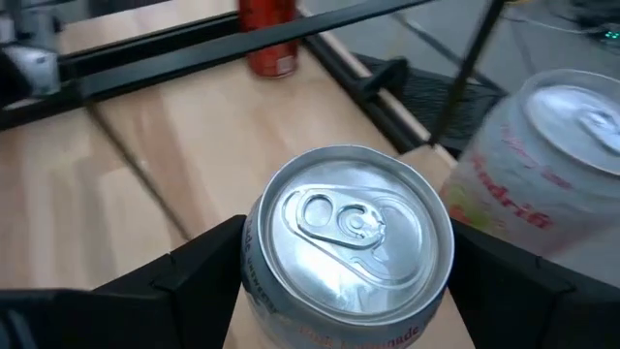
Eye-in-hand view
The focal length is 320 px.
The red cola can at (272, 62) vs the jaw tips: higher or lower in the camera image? higher
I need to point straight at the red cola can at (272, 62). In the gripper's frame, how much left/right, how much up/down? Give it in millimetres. 57 millimetres to the left / 51 millimetres up
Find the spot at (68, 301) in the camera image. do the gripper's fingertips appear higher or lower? higher
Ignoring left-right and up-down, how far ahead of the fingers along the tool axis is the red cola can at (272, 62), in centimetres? 28.0 centimetres
